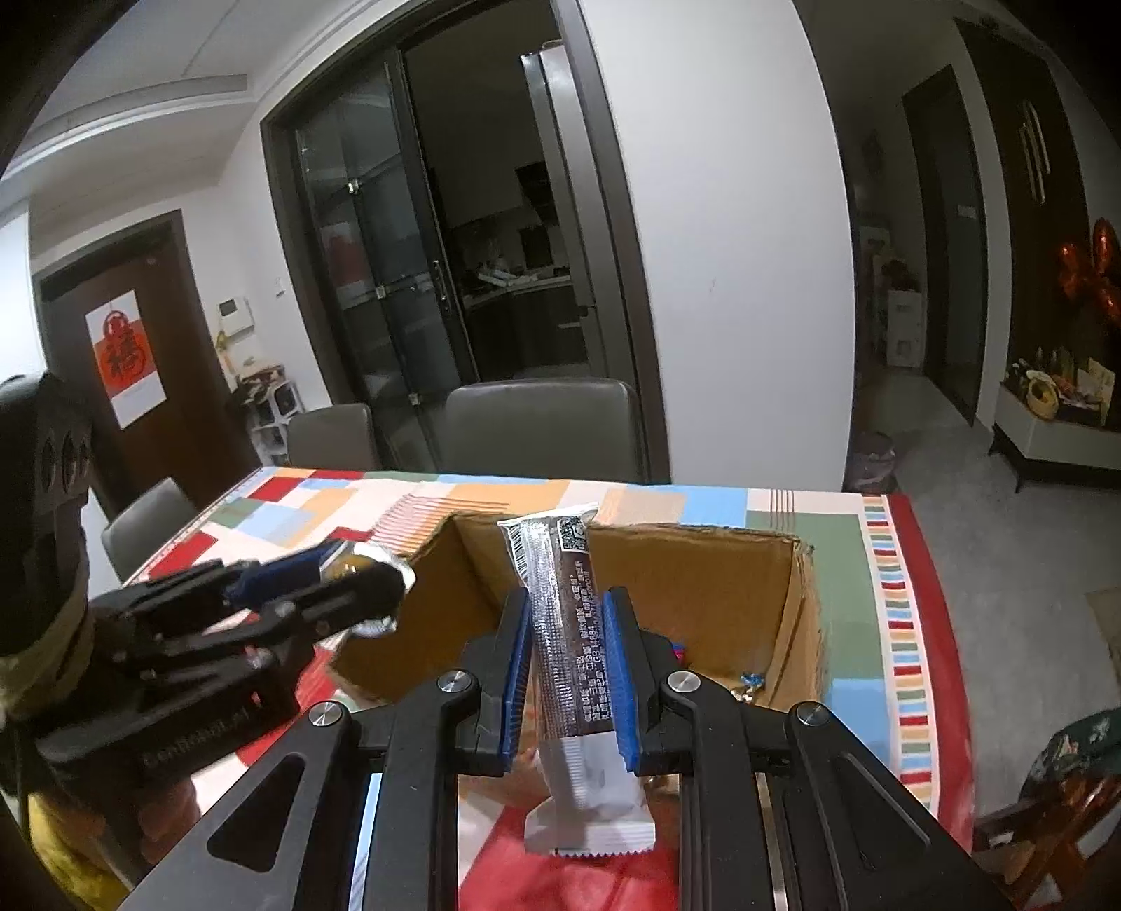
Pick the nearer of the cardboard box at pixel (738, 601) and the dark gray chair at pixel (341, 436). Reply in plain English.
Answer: The cardboard box is nearer the lens.
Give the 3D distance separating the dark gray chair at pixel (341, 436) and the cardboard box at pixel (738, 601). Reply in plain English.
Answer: 88.7 cm or so.
